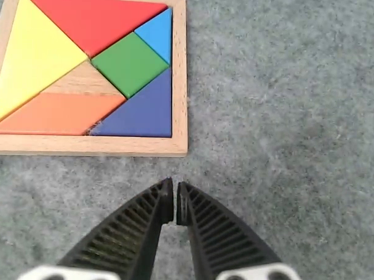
Operator: Is the point at (x=277, y=84) set back farther from the camera than the tray @ (x=91, y=145)? Reply YES or NO.
Robot: YES
Operator: Is the point at (x=298, y=80) less than 10 centimeters away from where the picture was taken? Reply YES or NO.
Robot: NO
Operator: Give an estimate of the distance between the tray @ (x=91, y=145) and the point at (x=298, y=80). Roughly is fine.
Robot: Around 14 centimeters.
